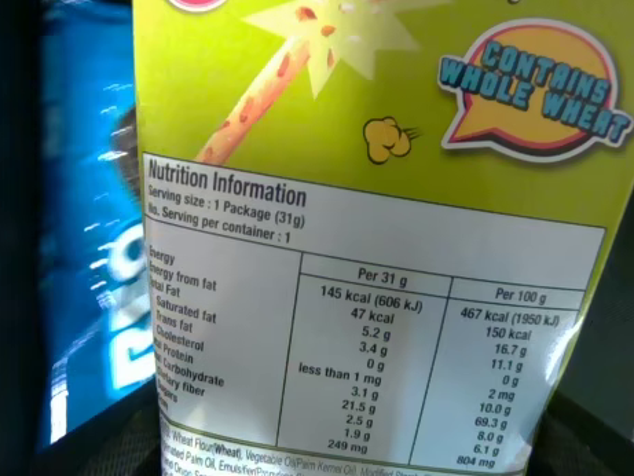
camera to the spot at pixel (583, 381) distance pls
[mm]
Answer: 150
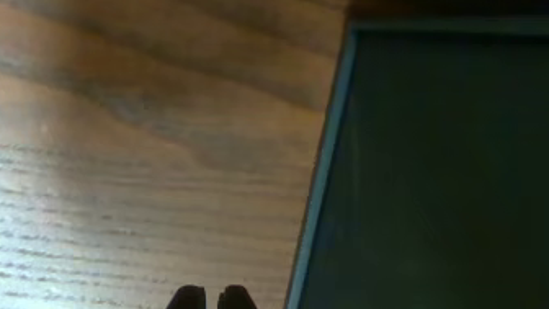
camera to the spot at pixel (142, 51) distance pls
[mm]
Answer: 125
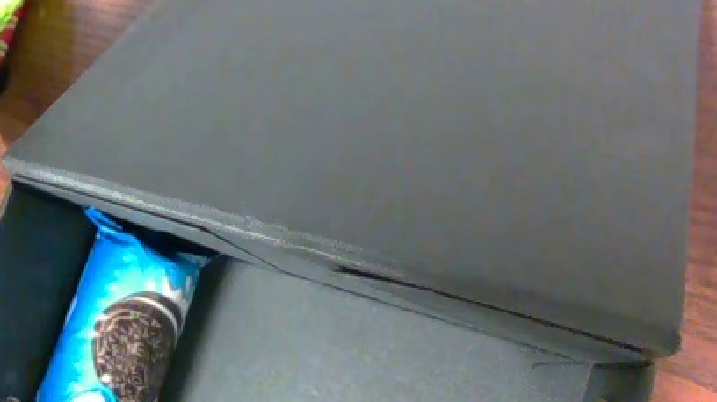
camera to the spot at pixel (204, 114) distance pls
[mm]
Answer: 192
